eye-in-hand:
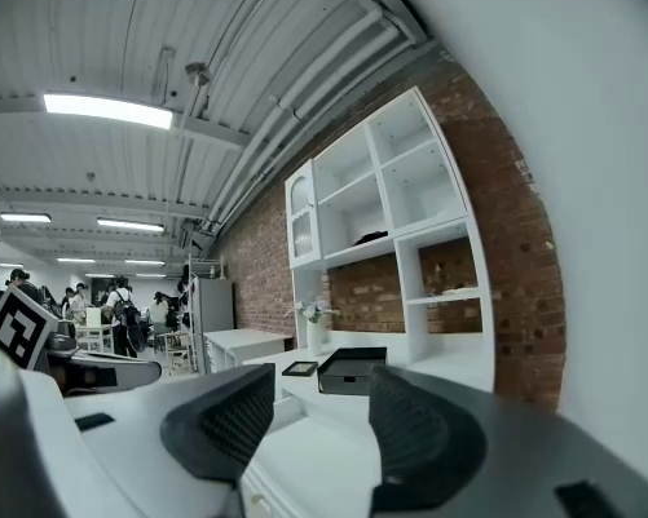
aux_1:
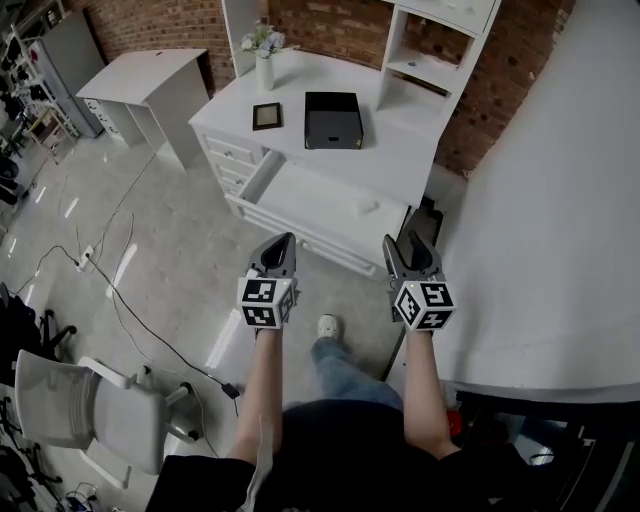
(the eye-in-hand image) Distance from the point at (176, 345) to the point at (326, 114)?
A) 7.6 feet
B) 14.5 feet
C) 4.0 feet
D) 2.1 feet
B
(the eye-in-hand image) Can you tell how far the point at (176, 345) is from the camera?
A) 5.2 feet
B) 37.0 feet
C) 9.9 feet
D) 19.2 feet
C
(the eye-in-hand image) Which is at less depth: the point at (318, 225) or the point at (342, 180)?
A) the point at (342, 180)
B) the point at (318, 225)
B
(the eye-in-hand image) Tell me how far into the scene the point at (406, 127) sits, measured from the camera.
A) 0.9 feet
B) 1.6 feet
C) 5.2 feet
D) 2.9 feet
D
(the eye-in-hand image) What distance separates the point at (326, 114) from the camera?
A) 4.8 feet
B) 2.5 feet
A
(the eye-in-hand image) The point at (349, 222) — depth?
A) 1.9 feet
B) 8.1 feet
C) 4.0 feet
C
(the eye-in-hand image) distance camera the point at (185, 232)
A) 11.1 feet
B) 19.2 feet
A
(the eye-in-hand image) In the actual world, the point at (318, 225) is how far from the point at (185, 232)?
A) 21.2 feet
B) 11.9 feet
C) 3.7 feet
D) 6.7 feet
B
